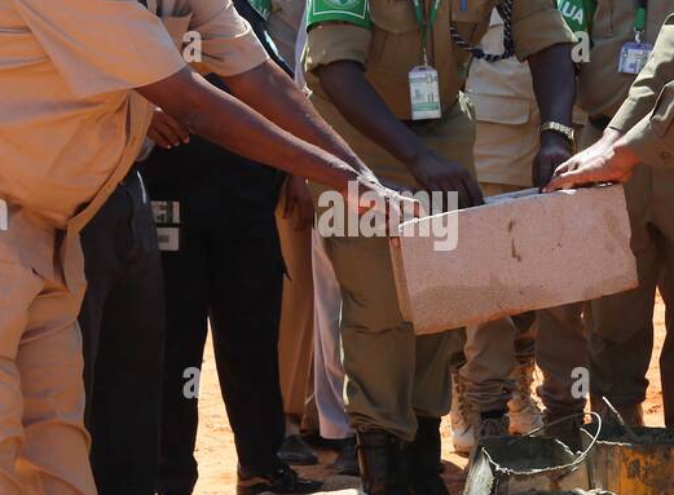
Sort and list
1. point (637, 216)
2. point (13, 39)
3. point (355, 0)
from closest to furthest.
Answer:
point (13, 39)
point (355, 0)
point (637, 216)

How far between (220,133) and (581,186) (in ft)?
3.55

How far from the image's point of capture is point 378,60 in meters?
4.46

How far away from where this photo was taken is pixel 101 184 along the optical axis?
11.1 ft

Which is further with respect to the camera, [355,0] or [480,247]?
[355,0]

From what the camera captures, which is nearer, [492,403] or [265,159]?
[265,159]

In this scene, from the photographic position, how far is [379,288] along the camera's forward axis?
170 inches

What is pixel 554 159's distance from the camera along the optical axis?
14.2ft

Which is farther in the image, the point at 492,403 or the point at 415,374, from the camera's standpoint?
the point at 492,403

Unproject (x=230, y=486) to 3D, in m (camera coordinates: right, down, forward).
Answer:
(-0.46, 1.04, 5.61)

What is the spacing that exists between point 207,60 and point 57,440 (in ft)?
3.69

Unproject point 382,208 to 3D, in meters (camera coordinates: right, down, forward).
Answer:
(0.12, -0.10, 3.44)

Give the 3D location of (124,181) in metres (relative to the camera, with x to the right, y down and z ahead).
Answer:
(-0.71, -0.22, 4.36)

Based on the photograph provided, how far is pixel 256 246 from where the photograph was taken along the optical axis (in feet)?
16.6

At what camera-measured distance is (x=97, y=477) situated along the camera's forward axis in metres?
4.52

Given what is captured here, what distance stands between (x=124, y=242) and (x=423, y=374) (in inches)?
44.0

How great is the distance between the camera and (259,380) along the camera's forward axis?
5095 millimetres

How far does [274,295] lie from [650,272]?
1.53m

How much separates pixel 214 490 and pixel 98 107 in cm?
270

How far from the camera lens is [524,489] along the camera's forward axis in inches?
167

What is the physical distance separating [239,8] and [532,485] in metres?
2.10

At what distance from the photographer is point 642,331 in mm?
5264

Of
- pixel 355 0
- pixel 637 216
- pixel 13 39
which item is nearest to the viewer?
pixel 13 39
